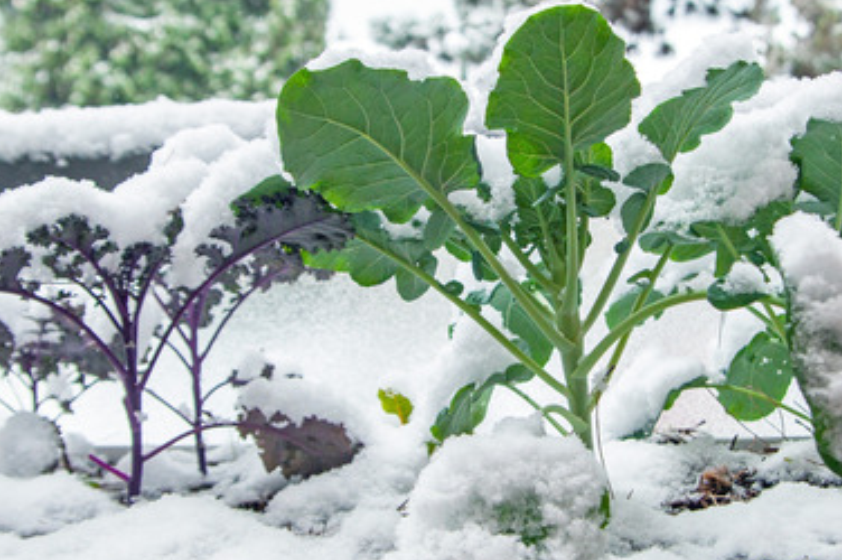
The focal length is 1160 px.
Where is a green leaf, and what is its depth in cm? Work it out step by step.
Position in the image: (375, 137)
Endpoints: (278, 117), (478, 157)
Size in the image = sqrt((478 - 278)**2 + (157 - 117)**2) = 204 px
Actual size ~ 12.1 cm
Depth = focal length * actual size / size in the image = 1160 * 12.1 / 204 = 68.8 cm
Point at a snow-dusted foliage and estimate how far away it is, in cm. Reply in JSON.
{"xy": [126, 267], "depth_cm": 82.1}
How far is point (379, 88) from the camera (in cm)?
66.8
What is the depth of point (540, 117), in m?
0.696
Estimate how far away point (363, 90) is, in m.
0.667
